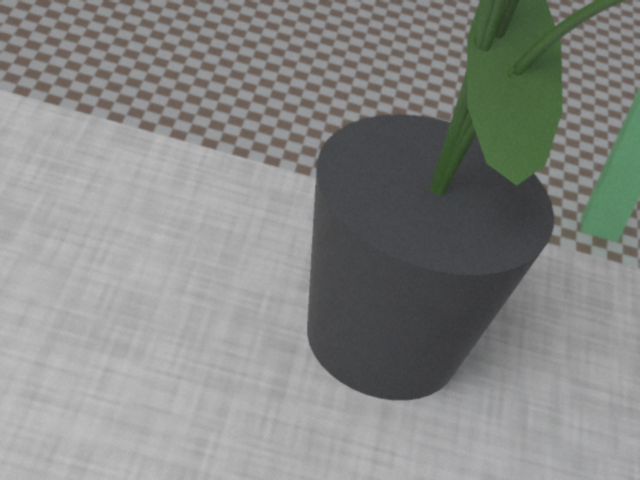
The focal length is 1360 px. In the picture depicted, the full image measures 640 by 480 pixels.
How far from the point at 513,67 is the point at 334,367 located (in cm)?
13.1

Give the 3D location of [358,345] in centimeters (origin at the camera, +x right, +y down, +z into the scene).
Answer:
(1.3, 3.6, 46.6)

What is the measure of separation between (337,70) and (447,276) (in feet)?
6.00

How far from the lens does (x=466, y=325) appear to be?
454 millimetres

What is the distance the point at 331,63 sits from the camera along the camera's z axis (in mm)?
2244

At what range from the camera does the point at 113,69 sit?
2.10 metres

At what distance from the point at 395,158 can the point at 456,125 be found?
3.6 centimetres

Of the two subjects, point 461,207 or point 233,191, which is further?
point 233,191

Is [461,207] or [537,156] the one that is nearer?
[537,156]

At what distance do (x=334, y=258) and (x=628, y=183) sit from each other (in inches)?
62.59

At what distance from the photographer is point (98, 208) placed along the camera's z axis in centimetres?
52.7

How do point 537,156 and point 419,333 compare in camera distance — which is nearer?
point 537,156

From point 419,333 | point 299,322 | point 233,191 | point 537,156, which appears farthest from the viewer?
point 233,191

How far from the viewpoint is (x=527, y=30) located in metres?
0.42

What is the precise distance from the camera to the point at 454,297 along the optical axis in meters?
0.44

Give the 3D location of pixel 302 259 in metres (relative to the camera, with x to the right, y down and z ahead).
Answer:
(-0.007, 0.008, 0.530)

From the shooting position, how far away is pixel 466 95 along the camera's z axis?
427 mm

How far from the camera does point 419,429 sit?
0.48 m

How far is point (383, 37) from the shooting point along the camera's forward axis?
2339 millimetres

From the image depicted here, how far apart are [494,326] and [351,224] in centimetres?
11.4

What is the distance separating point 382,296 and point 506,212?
5.3 cm

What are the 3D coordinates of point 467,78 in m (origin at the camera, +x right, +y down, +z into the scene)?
(0.045, -0.049, 0.413)

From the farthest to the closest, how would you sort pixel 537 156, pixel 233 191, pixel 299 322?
pixel 233 191
pixel 299 322
pixel 537 156
